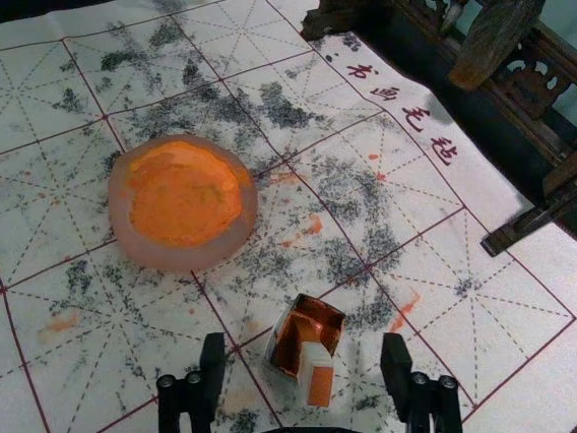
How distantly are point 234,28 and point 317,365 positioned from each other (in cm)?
32.2

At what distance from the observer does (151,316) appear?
22.9cm

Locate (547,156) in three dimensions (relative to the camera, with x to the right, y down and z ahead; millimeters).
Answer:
(172, -40, 266)

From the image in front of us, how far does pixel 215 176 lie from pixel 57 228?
105mm

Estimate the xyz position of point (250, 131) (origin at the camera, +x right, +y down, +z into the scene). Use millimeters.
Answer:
(-30, -66, 311)

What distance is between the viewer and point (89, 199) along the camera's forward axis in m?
0.263

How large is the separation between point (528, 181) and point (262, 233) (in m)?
0.219

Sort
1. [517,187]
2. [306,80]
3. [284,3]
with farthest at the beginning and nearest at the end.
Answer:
[284,3]
[306,80]
[517,187]

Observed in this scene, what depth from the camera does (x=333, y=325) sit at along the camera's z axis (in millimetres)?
201

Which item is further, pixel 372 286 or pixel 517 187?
pixel 517 187

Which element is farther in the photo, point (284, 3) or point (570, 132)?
point (284, 3)

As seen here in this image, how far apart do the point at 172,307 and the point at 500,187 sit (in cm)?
25.7

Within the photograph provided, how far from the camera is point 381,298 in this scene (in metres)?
0.254

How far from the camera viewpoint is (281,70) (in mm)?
352

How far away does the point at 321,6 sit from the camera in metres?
0.361

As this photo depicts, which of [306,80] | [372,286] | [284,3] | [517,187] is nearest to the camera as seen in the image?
[372,286]

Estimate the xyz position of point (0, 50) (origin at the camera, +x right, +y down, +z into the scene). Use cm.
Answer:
(-23.3, -13.5, 32.0)

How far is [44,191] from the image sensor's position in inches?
10.29

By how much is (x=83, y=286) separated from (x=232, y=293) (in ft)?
0.286

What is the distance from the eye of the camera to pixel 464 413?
8.80 inches

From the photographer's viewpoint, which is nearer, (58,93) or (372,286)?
(372,286)

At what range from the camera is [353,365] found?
0.758ft

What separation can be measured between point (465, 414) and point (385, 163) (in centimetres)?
17.3
